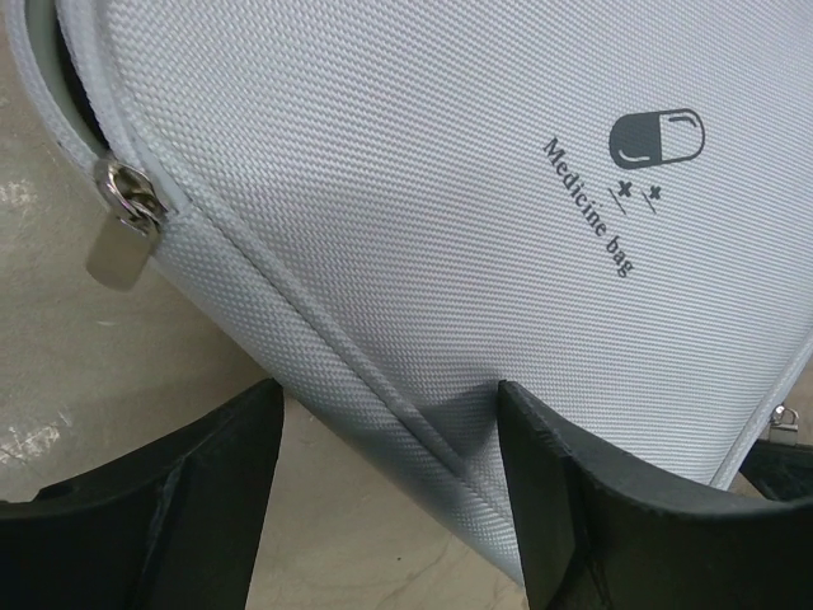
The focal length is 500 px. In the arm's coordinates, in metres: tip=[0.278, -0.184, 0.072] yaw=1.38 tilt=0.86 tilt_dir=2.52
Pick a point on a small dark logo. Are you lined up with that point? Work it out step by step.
Small dark logo: pixel (670, 136)
Going straight down, the gripper lands at: (387, 390)
Offset right in the picture: about 0.084 m
Offset up in the picture: about 0.078 m
Picture right, in the arm's axes = (cos(yaw), sin(yaw)) = (cos(1.38), sin(1.38)) = (0.190, 0.982)
Picture up, in the arm's axes = (-sin(yaw), cos(yaw)) = (-0.982, 0.190)
Move = offset right * picture right + offset up * picture up = 0.084 * (0.190, 0.982) + 0.078 * (-0.982, 0.190) = (-0.061, 0.097) m
Goal = tip + move = (0.278, -0.184) + (-0.061, 0.097) = (0.217, -0.087) m
Length of the move = sqrt((-0.061)^2 + 0.097^2) = 0.115 m
Lined up (within 0.02 m)? 0.115 >= 0.02, so no
